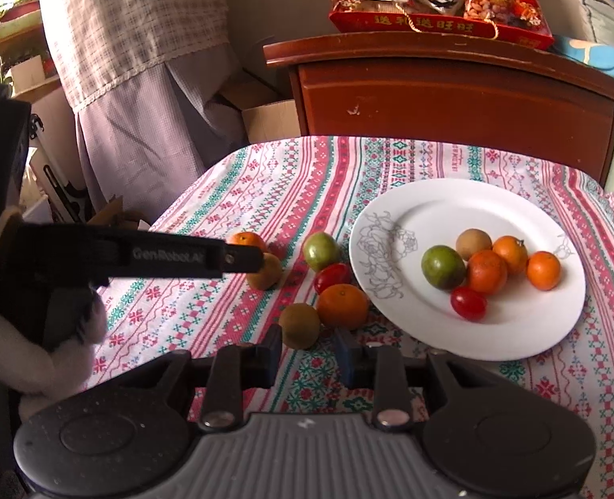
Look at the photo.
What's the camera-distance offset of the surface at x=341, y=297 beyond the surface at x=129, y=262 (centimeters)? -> Around 8.5 cm deeper.
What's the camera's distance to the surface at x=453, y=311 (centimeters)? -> Close to 18.0 cm.
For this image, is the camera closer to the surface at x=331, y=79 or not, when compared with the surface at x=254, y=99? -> yes
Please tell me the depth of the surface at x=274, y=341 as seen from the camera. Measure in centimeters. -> I'd say 11.0 cm.
